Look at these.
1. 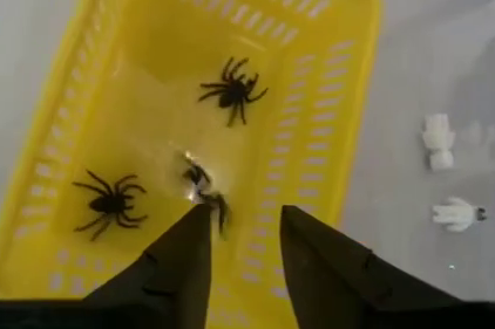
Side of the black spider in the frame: left.
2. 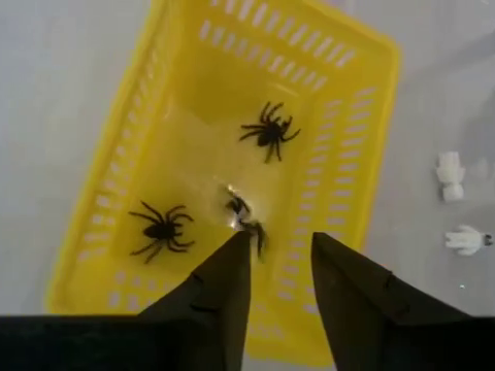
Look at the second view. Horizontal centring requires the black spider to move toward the right.
